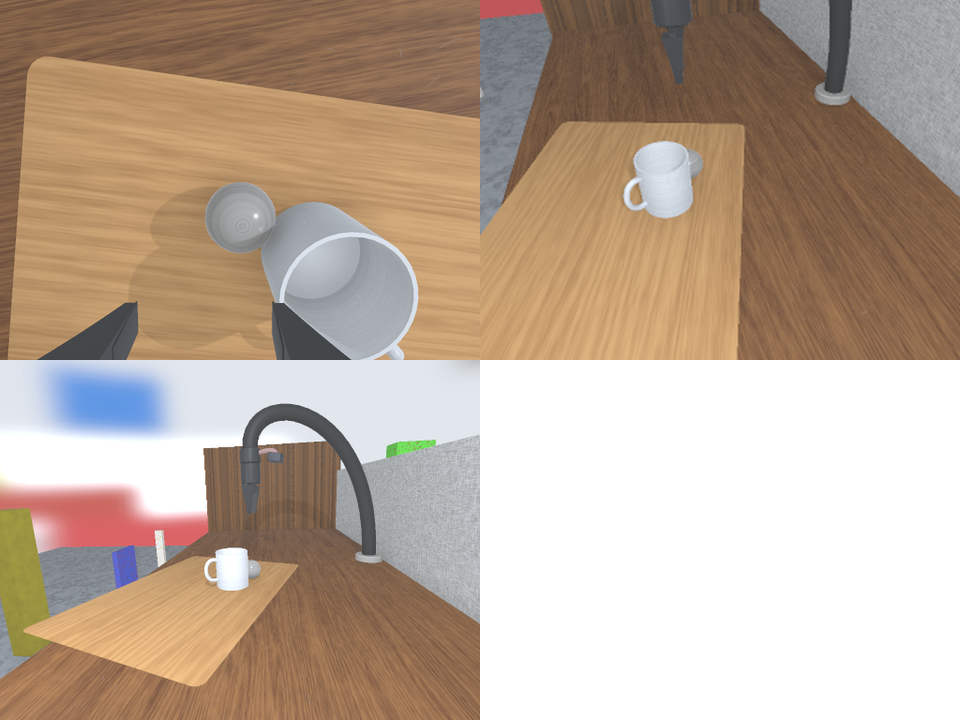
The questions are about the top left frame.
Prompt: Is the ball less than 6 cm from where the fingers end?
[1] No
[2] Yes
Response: 1

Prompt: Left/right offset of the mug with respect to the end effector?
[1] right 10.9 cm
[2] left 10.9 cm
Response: 1

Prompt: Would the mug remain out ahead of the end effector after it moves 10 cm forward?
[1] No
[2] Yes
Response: 2

